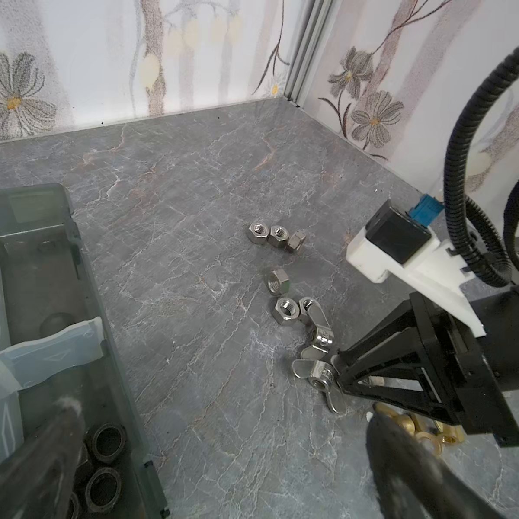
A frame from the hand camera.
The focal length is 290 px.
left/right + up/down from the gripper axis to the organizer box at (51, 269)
You'd move 15.3 centimeters left and 3.9 centimeters down.

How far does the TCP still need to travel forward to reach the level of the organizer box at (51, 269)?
16.4 centimeters forward.

